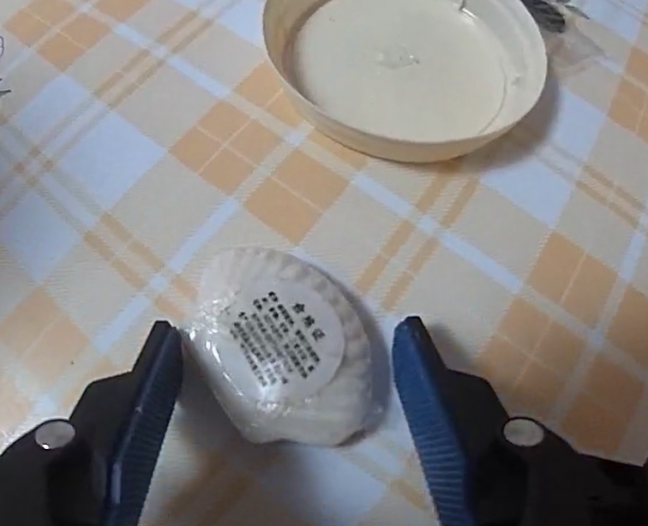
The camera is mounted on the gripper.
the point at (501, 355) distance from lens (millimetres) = 131
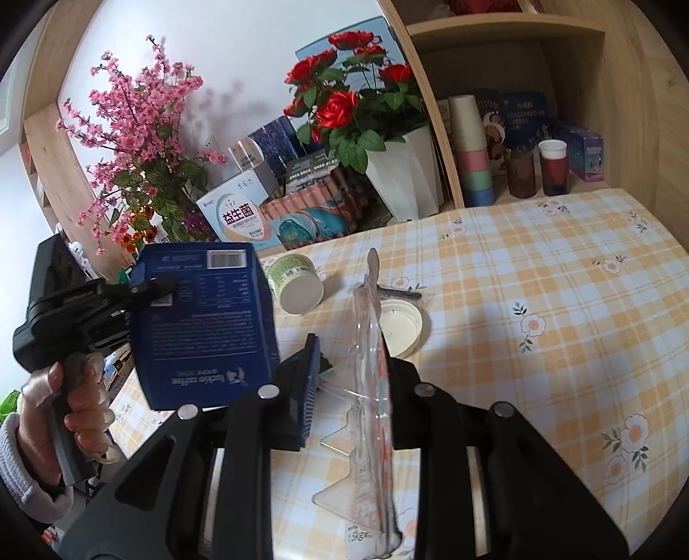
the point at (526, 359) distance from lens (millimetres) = 208
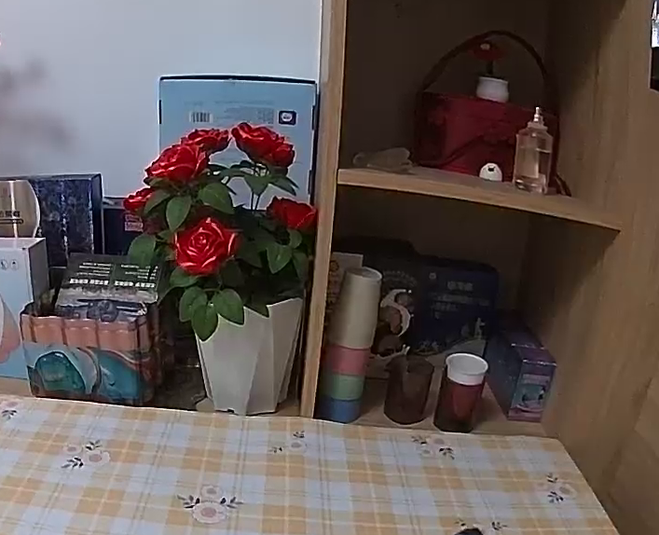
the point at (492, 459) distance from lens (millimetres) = 756
